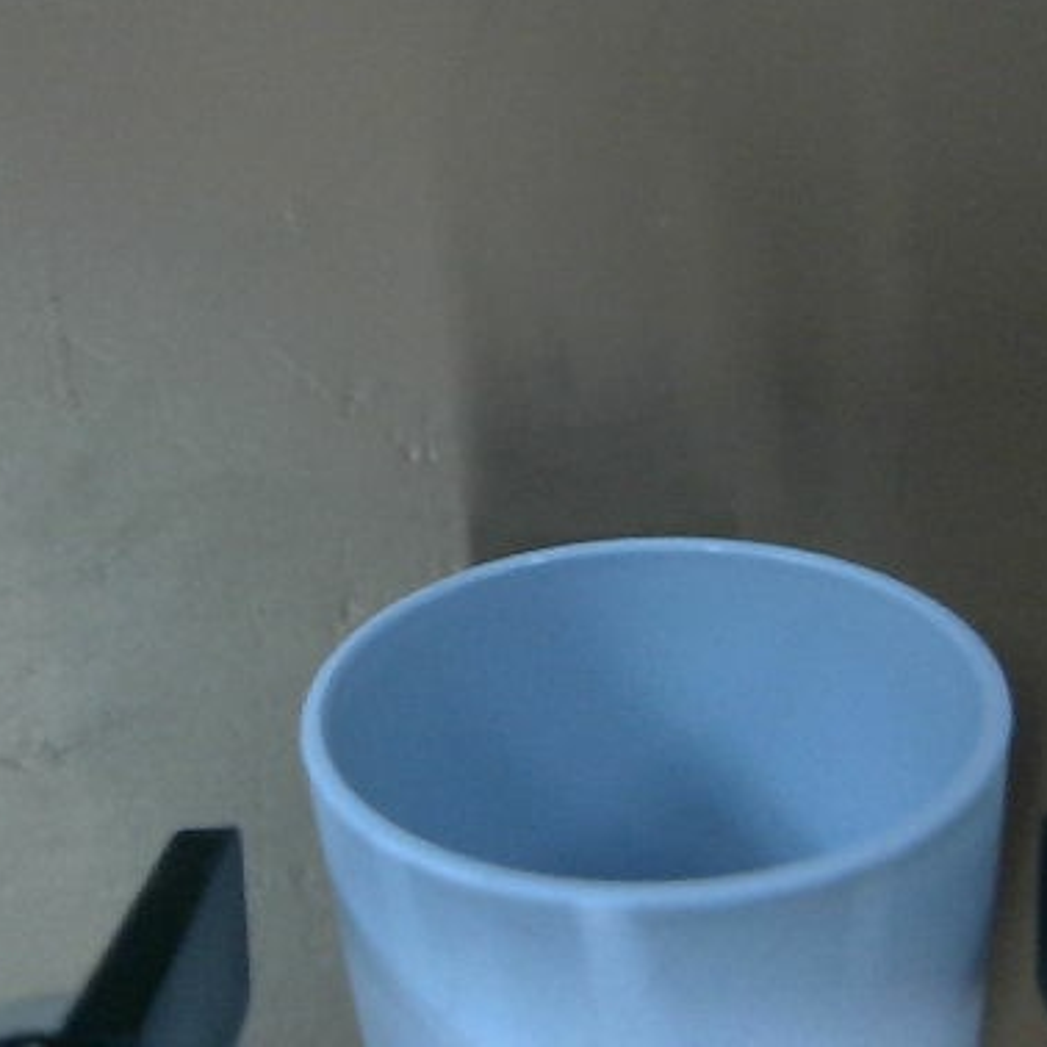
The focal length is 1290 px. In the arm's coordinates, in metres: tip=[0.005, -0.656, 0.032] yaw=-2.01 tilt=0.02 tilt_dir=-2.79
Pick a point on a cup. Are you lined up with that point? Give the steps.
Cup: at (652, 790)
Spot straight below the gripper: (620, 770)
Gap right in the image: about 0.005 m
Gap up in the image: about -0.003 m
Image right, in the arm's axes = (cos(yaw), sin(yaw)) = (cos(-2.01), sin(-2.01)) = (-0.425, -0.905)
Image up, in the arm's axes = (-sin(yaw), cos(yaw)) = (0.905, -0.425)
Move = gap right * image right + gap up * image up = 0.005 * (-0.425, -0.905) + (-0.003) * (0.905, -0.425) = (-0.005, -0.003) m
Goal = tip + move = (0.005, -0.656) + (-0.005, -0.003) = (0.000, -0.659) m
Length of the move = sqrt((-0.005)^2 + (-0.003)^2) = 0.006 m
Lined up (within 0.02 m)? 0.006 < 0.02, so yes
